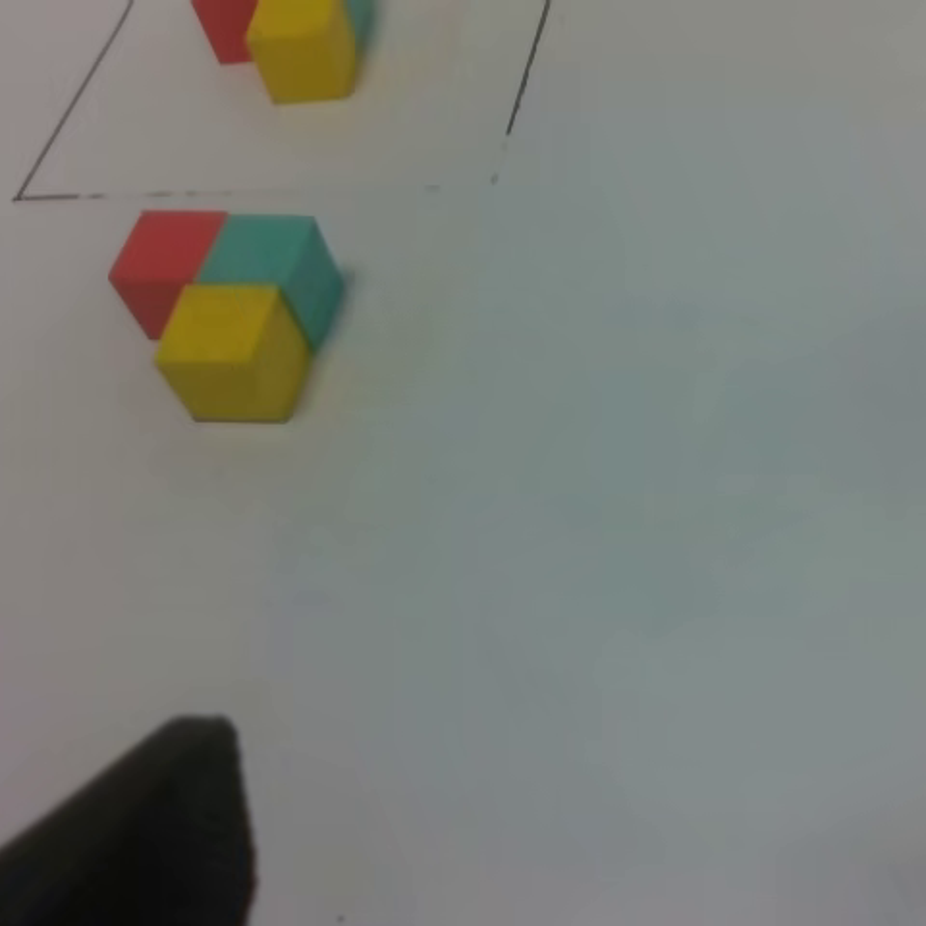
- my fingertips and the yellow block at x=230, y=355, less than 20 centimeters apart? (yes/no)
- no
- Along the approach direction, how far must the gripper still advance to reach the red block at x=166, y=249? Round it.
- 35 centimeters forward.
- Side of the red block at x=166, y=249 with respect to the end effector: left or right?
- For the red block at x=166, y=249, it's left.
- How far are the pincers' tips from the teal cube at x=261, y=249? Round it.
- roughly 37 centimeters
